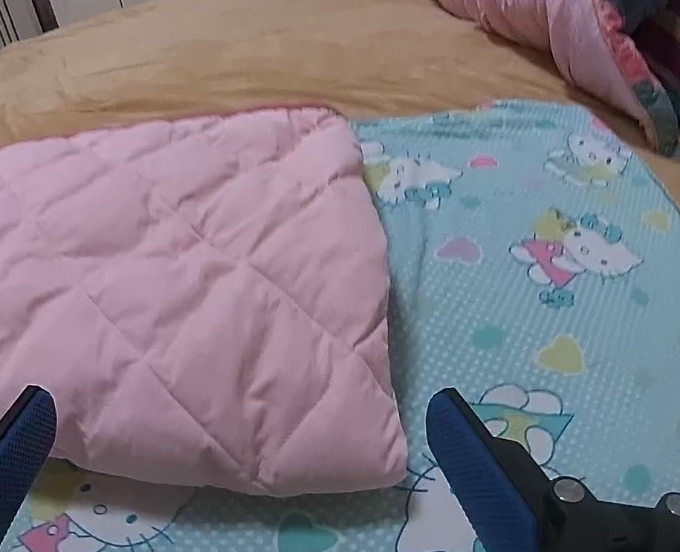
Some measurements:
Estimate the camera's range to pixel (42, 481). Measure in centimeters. 21.1 cm
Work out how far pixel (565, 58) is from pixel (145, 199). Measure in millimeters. 571 mm
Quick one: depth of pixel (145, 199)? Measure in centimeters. 26.2 cm
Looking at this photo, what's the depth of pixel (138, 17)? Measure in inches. 43.4 in
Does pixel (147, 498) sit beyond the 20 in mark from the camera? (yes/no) no
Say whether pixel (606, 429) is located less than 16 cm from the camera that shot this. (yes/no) no
